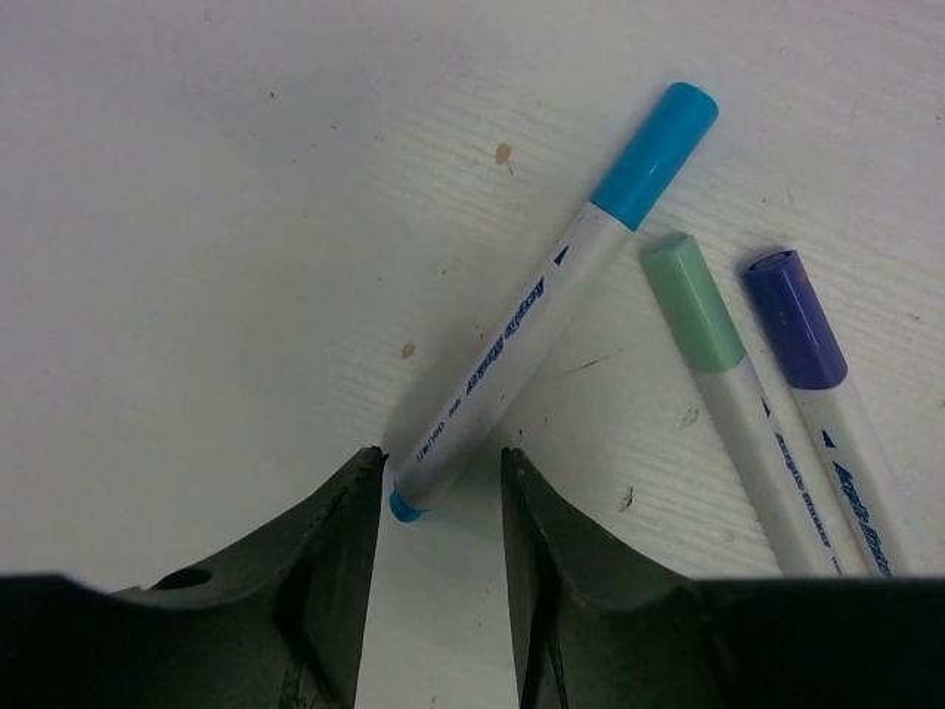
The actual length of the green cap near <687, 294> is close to 3.1 cm.
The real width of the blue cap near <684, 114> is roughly 1.2 cm.
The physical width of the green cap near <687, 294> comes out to 1.3 cm.
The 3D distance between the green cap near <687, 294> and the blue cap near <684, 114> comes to 3.8 cm.
